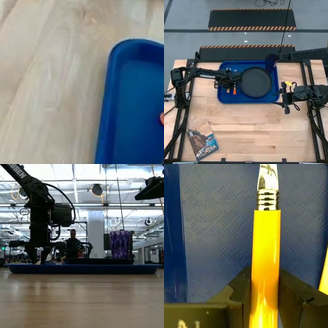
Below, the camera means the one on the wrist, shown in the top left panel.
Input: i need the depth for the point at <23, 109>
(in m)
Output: 0.354 metres
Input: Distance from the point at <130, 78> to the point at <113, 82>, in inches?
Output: 1.8 inches
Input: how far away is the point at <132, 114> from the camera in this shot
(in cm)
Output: 39.5 centimetres
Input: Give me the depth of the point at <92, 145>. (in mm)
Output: 346 millimetres
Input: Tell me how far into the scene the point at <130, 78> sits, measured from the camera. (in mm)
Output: 439 millimetres
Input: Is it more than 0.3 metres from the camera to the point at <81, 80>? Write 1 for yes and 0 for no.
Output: 1
